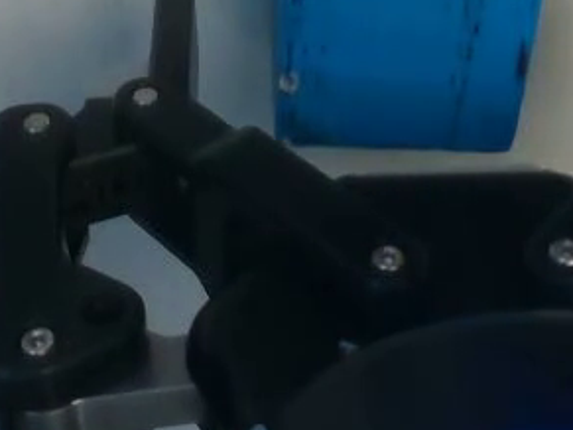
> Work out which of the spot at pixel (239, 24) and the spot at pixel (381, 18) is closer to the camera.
the spot at pixel (381, 18)
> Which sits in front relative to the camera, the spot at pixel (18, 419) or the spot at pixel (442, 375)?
the spot at pixel (442, 375)
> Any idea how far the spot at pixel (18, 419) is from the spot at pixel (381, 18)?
111mm
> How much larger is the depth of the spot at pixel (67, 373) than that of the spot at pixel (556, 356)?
26mm
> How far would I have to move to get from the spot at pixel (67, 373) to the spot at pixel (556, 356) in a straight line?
59mm
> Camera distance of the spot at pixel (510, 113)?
237mm
